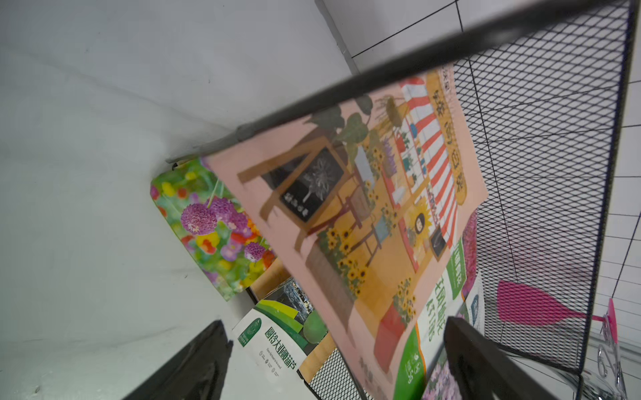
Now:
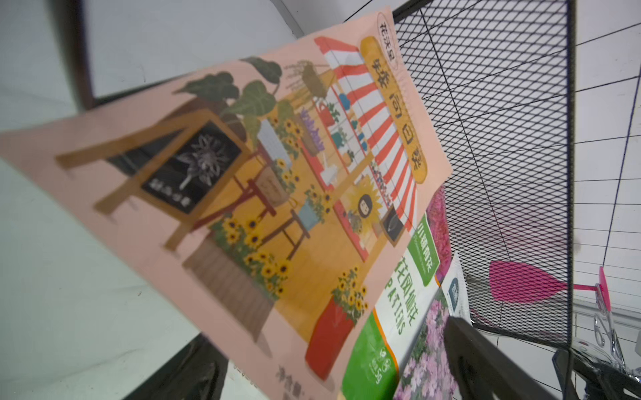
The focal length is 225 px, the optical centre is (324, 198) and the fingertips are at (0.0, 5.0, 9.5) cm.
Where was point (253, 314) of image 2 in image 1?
[343, 310]
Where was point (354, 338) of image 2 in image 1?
[405, 339]
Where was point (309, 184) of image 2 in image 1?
[384, 202]
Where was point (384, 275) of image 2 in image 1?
[429, 286]
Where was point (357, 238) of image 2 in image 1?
[412, 251]
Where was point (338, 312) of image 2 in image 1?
[395, 315]
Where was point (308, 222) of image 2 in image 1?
[381, 235]
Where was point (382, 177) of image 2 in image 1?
[434, 199]
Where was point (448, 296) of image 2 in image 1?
[470, 311]
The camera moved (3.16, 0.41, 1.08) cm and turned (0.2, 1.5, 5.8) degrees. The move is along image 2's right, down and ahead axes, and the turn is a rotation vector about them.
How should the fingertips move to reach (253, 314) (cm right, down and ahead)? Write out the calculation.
Same point in image 1: (343, 310)
Lens distortion: small
Without the rotation = (343, 310) rotated by (-0.2, -1.5, -5.8) degrees = (348, 309)
Shift in x = 348 - 253 = 95 px
Pixels from centre = 348 - 324 = 24 px
Depth = (focal length * move right - pixels from centre * move ahead) / shift = (225 * 3.16 - 24 * 1.08) / 95 = (711 - 25.92) / 95 = 685.08 / 95 = 7.2 cm
Right of the camera: about -2.3 cm
Down from the camera: about 3.5 cm
Offset = (right, down, depth) - fingertips = (-2.3, 3.5, 7.2) - (0.0, 5.0, 9.5) = (-2.3, -1.5, -2.3) cm
If I closed now, would that point be between the fingertips? no
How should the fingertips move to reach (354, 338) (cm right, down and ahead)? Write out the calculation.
Same point in image 1: (405, 339)
Lens distortion: small
Without the rotation = (405, 339) rotated by (-0.2, -1.5, -5.8) degrees = (412, 330)
Shift in x = 412 - 354 = 58 px
Pixels from centre = 412 - 324 = 88 px
Depth = (focal length * move right - pixels from centre * move ahead) / shift = (225 * 3.16 - 88 * 1.08) / 58 = (711 - 95.04) / 58 = 615.96 / 58 = 10.6 cm
Right of the camera: about 1.4 cm
Down from the camera: about 6.2 cm
Offset = (right, down, depth) - fingertips = (1.4, 6.2, 10.6) - (0.0, 5.0, 9.5) = (1.4, 1.2, 1.1) cm
If I closed now, would that point be between the fingertips? maybe
